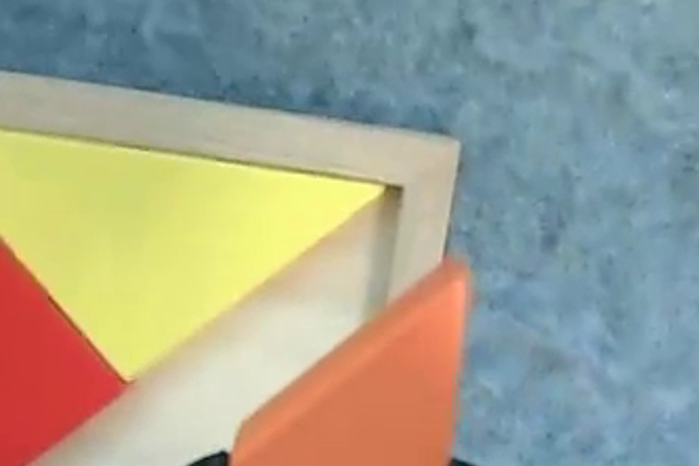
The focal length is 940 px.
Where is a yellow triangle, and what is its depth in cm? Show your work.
Pixel: (147, 242)
Edge pixels: (112, 363), (143, 149)
Size in the image = √((143 - 112)² + (363 - 149)²) = 216 px
True size ≈ 4.6 cm
Depth = focal length · true size / size in the image = 940 · 4.6 / 216 = 20.0 cm
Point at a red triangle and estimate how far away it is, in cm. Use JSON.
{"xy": [3, 374], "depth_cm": 20.0}
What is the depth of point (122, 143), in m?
0.187
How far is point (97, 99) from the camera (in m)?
0.184
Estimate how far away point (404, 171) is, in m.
0.187
